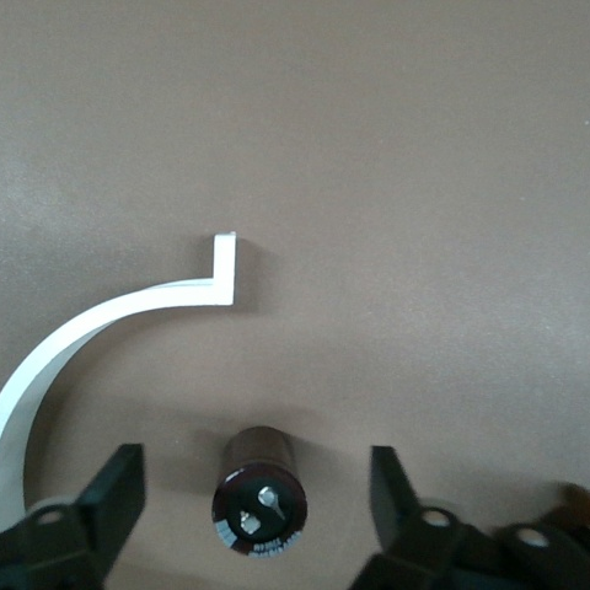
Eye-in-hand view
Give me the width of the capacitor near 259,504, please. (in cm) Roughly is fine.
The capacitor near 259,504: about 3 centimeters.
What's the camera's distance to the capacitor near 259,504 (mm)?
Somewhere near 148 millimeters.
